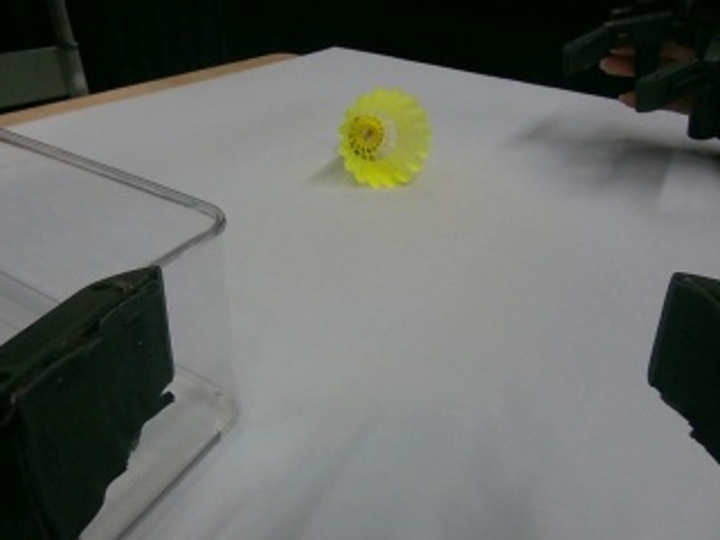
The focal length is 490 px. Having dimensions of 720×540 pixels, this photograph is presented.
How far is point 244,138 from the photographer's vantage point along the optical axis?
15.46 inches

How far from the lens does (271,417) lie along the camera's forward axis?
17.4cm

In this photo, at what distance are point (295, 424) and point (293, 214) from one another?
0.496 feet

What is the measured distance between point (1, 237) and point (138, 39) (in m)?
2.103

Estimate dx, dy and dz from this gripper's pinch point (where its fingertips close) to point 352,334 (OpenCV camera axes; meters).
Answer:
(-0.014, 0.020, 0.099)

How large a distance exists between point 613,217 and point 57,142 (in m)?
0.400

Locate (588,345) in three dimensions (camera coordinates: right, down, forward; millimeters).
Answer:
(104, 34, 220)

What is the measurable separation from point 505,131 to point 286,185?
0.231m

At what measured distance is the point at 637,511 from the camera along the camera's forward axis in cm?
15.6

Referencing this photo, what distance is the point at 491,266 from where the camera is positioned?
26.5 cm

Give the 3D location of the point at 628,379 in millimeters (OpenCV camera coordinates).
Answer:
(114, 46, 205)

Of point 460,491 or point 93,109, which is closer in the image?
point 460,491

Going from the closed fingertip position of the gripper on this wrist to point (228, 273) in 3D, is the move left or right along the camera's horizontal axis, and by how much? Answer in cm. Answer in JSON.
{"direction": "left", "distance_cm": 7.6}

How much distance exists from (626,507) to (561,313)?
0.320 ft

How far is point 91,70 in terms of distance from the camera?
1923mm

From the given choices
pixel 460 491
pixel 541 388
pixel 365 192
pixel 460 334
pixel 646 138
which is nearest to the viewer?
pixel 460 491

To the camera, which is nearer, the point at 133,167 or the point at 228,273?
the point at 228,273

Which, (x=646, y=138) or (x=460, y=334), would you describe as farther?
(x=646, y=138)

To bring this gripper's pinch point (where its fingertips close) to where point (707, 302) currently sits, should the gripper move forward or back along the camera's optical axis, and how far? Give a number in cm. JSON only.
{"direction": "back", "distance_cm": 3.7}

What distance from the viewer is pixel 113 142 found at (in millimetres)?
368

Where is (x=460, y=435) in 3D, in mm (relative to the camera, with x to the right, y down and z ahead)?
(36, 59, 175)

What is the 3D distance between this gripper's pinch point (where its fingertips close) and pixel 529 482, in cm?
9.2

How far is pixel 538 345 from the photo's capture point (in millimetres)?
217

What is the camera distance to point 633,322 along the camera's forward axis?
0.236 m

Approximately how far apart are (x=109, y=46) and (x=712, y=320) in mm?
2332

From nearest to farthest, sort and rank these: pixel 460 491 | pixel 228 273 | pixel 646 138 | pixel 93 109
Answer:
pixel 460 491
pixel 228 273
pixel 93 109
pixel 646 138

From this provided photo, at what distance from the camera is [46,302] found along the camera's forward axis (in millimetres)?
214
